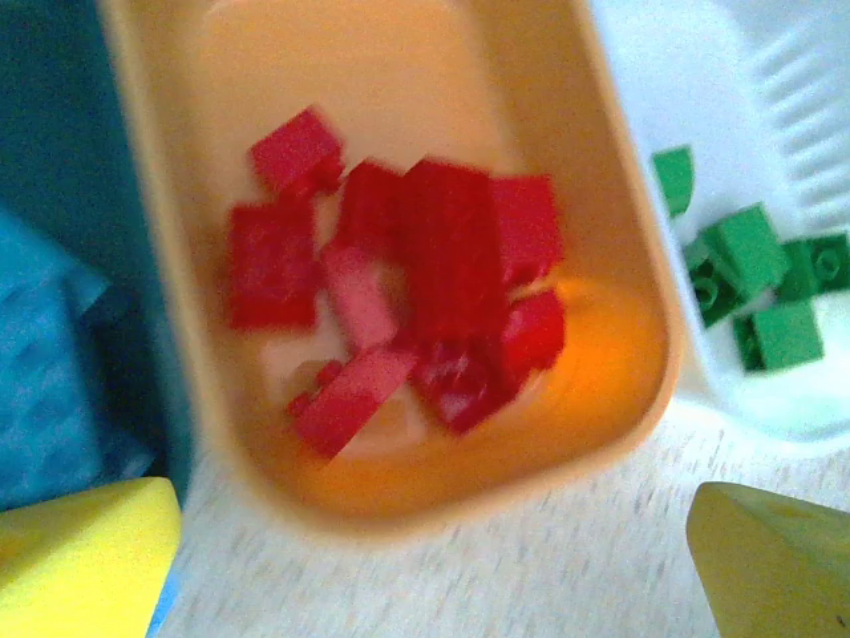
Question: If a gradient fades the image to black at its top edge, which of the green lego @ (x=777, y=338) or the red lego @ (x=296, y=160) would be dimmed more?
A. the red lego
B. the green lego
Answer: A

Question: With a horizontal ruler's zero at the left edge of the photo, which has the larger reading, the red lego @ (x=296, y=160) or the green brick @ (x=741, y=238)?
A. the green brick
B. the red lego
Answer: A

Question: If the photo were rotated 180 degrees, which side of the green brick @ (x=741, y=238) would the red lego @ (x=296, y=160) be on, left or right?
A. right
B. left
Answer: A

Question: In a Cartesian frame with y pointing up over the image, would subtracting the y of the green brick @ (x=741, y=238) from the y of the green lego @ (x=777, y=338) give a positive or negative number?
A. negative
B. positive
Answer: A

